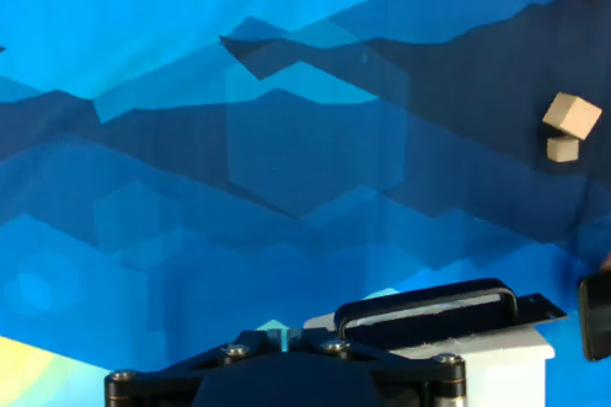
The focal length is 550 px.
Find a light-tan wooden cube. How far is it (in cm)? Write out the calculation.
Position in the image: (572, 114)
Edges: (564, 132), (580, 99)
Span in pixels = √((580 − 564)² + (132 − 99)²) = 37 px
Physical span ≈ 3.2 cm
Distance from the camera = focal length × physical span / span in pixels = 550 × 3.2 / 37 = 47.6 cm
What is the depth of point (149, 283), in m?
0.546
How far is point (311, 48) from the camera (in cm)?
49.5
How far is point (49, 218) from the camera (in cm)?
51.7
